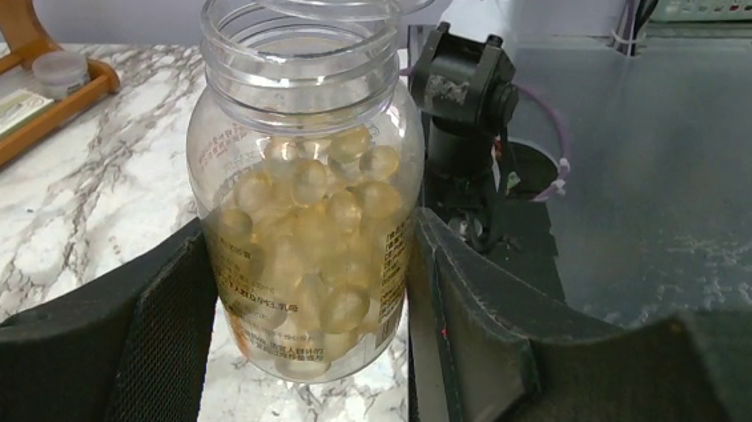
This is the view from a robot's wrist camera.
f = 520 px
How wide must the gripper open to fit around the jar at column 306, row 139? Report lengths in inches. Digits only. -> 1.9
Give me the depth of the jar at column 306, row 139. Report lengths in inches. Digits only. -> 3.6
